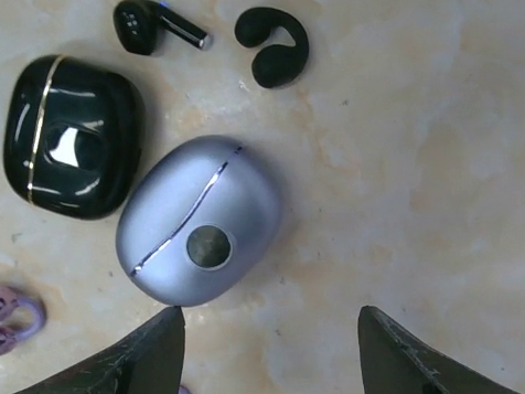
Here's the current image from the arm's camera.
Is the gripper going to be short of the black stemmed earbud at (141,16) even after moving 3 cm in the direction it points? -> Yep.
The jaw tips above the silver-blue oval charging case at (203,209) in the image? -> Nope.
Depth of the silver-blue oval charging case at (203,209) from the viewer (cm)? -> 15.6 cm.
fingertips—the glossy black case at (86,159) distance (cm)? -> 8.0 cm.
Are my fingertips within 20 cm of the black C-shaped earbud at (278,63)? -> Yep.
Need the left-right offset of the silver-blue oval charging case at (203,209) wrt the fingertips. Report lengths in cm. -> 2.2 cm left.
